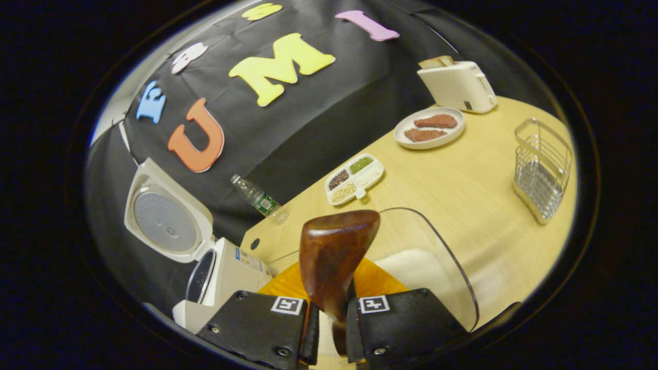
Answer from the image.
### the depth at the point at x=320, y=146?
Close to 58.3 cm.

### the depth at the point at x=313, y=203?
Close to 47.7 cm.

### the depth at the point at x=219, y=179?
Close to 58.7 cm.

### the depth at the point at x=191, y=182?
Close to 55.7 cm.

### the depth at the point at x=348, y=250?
Close to 6.1 cm.

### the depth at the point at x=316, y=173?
Close to 62.8 cm.

